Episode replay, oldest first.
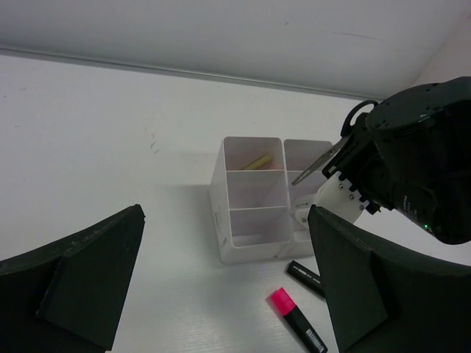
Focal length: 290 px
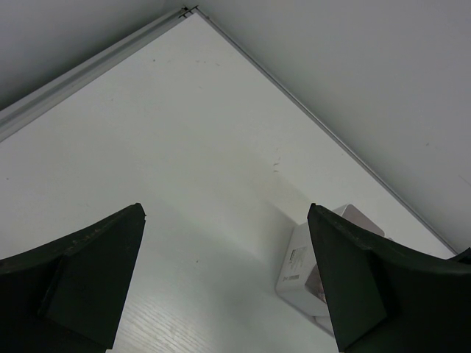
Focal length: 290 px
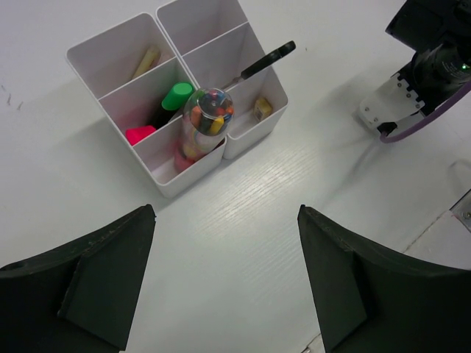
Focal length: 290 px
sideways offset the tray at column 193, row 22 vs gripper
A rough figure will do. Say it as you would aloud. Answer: Left: forty-four millimetres.
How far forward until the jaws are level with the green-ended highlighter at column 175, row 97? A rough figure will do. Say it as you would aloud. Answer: One hundred eighty millimetres.
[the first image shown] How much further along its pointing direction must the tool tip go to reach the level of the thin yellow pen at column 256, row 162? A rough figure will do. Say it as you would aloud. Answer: Two hundred forty-one millimetres.
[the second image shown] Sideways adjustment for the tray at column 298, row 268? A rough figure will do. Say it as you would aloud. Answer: Right: one hundred five millimetres.
